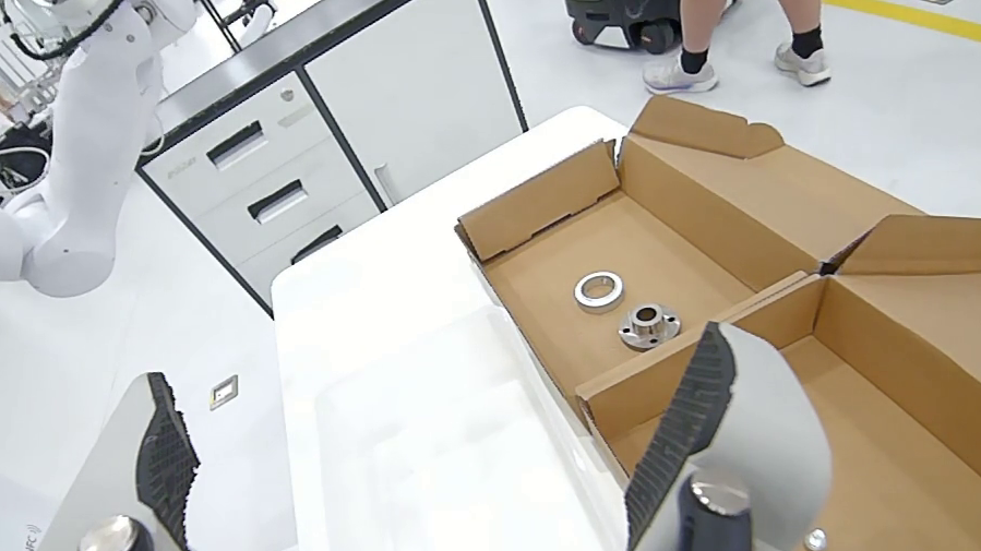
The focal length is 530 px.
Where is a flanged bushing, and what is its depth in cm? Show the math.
Pixel: (645, 324)
Opposite edges: (622, 341), (673, 312)
Size in pixels = √((673 - 622)² + (341 - 312)²) = 59 px
Real size ≈ 5.7 cm
Depth = focal length × real size / size in pixels = 530 × 5.7 / 59 = 51.2 cm
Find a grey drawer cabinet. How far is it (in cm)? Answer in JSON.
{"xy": [338, 111], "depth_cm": 102.5}
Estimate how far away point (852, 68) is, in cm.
164.8
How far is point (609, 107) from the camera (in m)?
2.024
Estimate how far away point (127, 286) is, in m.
2.795
